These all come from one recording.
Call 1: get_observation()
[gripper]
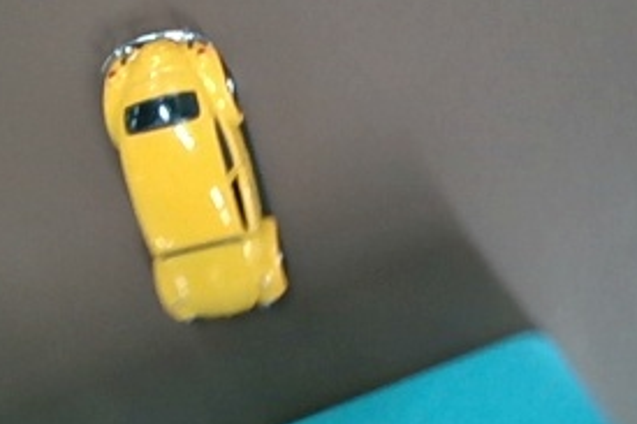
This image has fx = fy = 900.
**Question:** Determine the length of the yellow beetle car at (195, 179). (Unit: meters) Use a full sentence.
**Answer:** The actual length of the yellow beetle car at (195, 179) is close to 0.110 meters.

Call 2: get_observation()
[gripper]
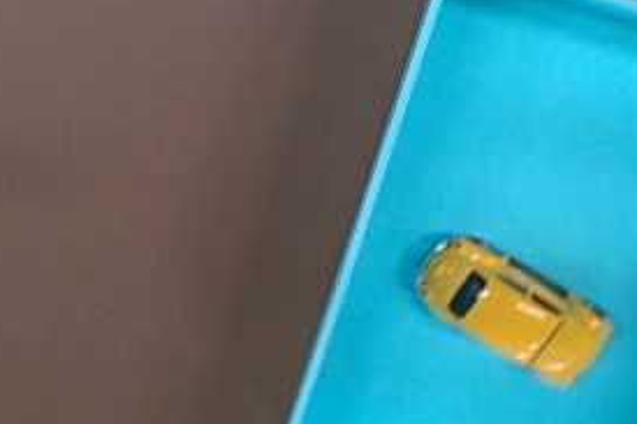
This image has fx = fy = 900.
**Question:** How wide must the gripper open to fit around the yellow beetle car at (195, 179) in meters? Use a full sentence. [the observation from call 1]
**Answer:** The estimated width of the yellow beetle car at (195, 179) is 0.047 meters.

